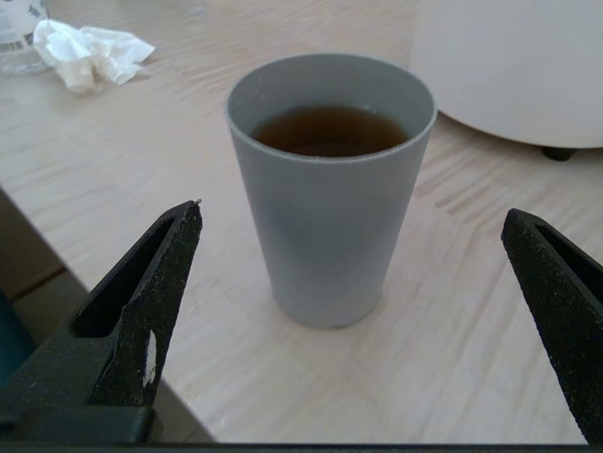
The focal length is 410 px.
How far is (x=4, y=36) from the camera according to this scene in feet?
1.311

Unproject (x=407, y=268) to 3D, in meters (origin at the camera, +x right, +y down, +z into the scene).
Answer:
(0.063, 0.025, 0.238)

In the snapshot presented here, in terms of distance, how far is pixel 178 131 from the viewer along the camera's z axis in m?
0.354

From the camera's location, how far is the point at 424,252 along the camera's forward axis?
0.246m

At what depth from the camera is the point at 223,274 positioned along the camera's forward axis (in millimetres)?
243

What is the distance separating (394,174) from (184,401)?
14.0 cm

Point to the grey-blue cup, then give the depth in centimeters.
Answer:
(330, 189), 14.7 centimeters

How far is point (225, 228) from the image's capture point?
0.270 metres

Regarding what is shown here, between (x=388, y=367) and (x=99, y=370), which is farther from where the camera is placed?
(x=388, y=367)

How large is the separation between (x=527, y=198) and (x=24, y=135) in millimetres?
404

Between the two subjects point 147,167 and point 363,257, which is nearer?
point 363,257

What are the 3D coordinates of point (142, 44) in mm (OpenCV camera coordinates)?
(-162, -186, 426)

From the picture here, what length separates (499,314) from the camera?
0.212 metres

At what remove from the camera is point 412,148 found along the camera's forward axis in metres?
0.141

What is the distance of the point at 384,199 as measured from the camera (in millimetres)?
157

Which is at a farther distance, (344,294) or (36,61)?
(36,61)

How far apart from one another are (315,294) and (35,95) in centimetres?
37.2

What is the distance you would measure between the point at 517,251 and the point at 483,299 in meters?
0.104
